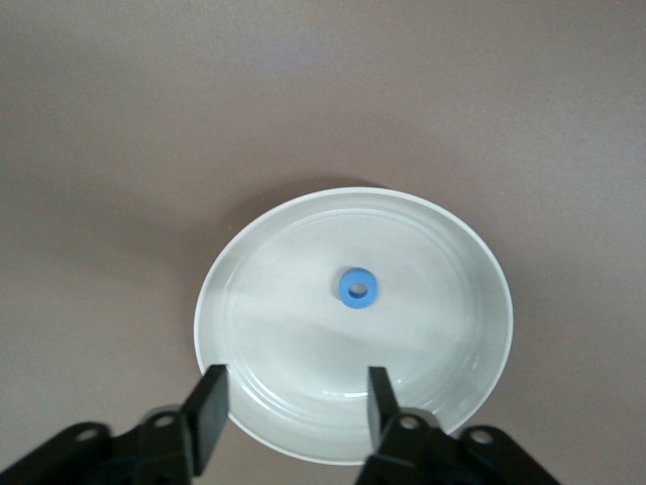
Which way should the end effector shift to line up with the plate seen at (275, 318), left or right? Answer: left
What is the forward (approach-axis) distance from the jaw tips to the plate? [centimetres] Digits only. Answer: 9.6
